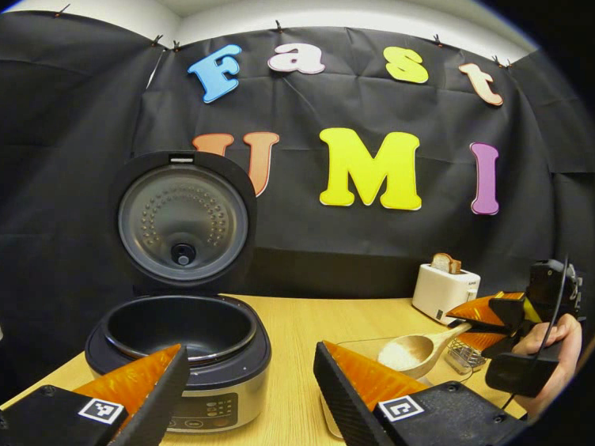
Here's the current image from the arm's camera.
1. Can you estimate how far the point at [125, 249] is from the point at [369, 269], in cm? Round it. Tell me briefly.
The 3D distance between the point at [369, 269] and the point at [125, 249] comes to 67 cm.
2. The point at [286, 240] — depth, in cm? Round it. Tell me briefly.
Seen from the camera, the point at [286, 240] lies at a depth of 75 cm.
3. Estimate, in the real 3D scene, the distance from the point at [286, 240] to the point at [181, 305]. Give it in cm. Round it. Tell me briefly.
The distance of the point at [286, 240] from the point at [181, 305] is about 46 cm.
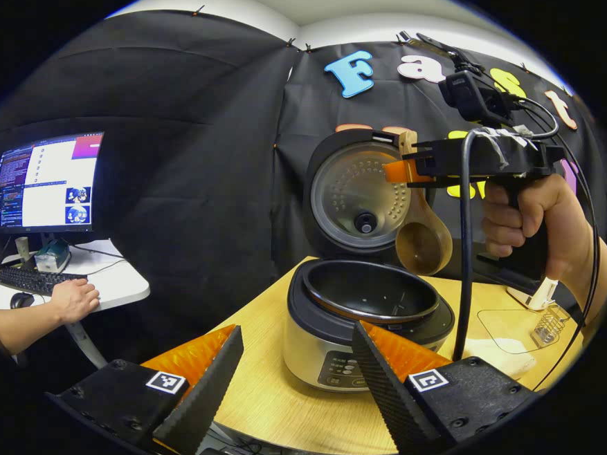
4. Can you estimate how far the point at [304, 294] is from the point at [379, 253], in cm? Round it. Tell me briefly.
The 3D distance between the point at [379, 253] and the point at [304, 294] comes to 18 cm.
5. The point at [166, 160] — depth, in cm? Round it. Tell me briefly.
Seen from the camera, the point at [166, 160] lies at a depth of 64 cm.
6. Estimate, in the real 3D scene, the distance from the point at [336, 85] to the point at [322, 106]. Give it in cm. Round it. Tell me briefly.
The distance of the point at [336, 85] from the point at [322, 106] is about 15 cm.
